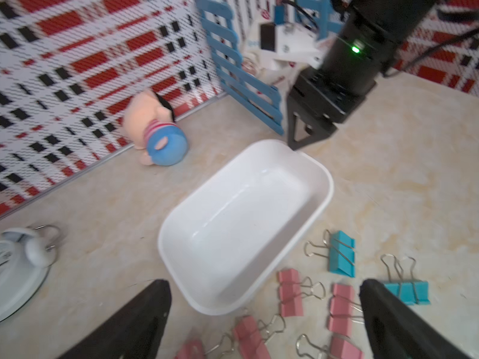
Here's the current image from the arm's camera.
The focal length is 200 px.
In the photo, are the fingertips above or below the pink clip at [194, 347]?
Above
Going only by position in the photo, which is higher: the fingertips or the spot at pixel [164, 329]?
The fingertips
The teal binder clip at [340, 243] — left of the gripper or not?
Nope
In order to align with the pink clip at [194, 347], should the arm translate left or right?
left
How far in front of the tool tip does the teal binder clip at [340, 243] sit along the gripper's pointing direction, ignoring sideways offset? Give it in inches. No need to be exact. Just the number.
6
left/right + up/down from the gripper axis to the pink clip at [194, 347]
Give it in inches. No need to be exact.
left by 3; down by 8
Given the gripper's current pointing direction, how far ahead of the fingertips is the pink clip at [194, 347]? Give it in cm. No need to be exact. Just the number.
7
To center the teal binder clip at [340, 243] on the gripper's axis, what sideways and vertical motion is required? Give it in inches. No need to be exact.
right by 4; down by 5
